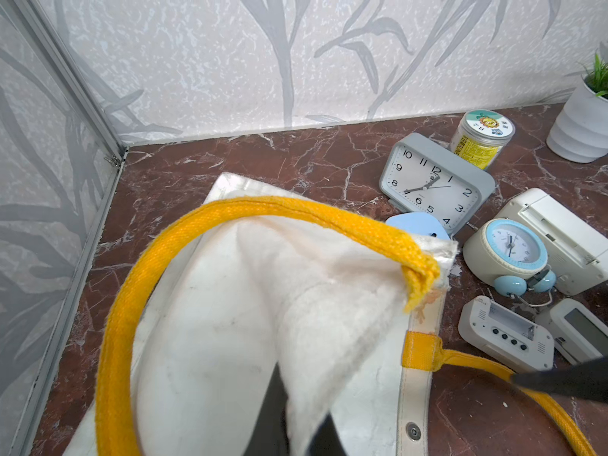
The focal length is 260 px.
Along the optical axis, pixel (12, 199) is offset behind pixel (414, 338) by 4 centimetres.
Along the optical axis, pixel (99, 167) is offset behind pixel (519, 241) by 14 centimetres.
Along the optical axis, pixel (382, 25) is offset behind pixel (576, 423) by 21 centimetres.
The distance from the camera to pixel (34, 389) is 33 centimetres.
The estimated distance from pixel (414, 338) to pixel (576, 423) is 20 centimetres.
